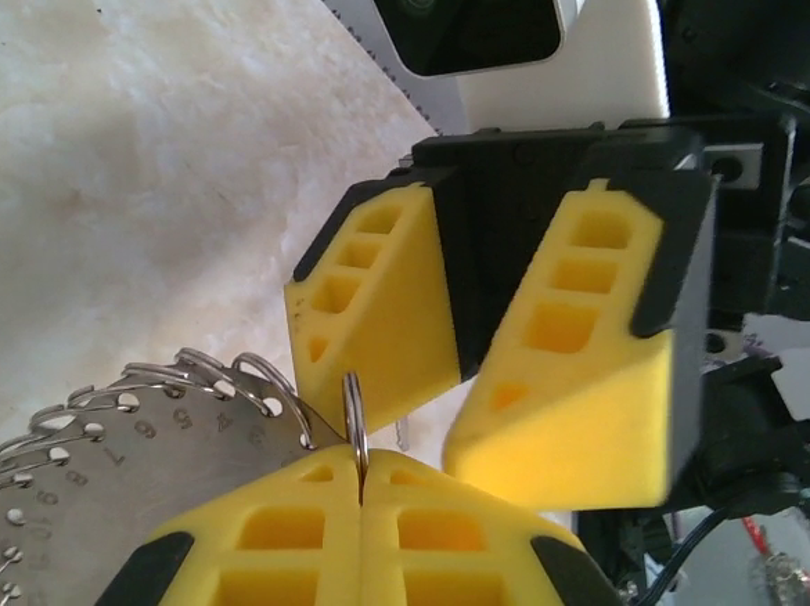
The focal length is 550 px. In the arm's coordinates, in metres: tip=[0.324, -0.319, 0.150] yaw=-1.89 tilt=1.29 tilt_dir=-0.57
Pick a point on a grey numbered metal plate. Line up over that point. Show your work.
Grey numbered metal plate: at (130, 476)
Going straight down, the gripper lands at: (362, 477)
Gap right in the image ≈ -0.024 m
Gap up in the image ≈ 0.008 m
Image right, in the arm's axes = (cos(yaw), sin(yaw)) = (cos(-1.89), sin(-1.89)) = (-0.314, -0.949)
Image up, in the arm's axes = (-sin(yaw), cos(yaw)) = (0.949, -0.314)
Move = gap right × image right + gap up × image up = -0.024 × (-0.314, -0.949) + 0.008 × (0.949, -0.314) = (0.015, 0.020) m
Goal = tip + move = (0.324, -0.319) + (0.015, 0.020) = (0.339, -0.299) m
Length of the move = √(0.015² + 0.020²) = 0.025 m
Already lined up (within 0.02 m)? 0.025 ≥ 0.02, so no
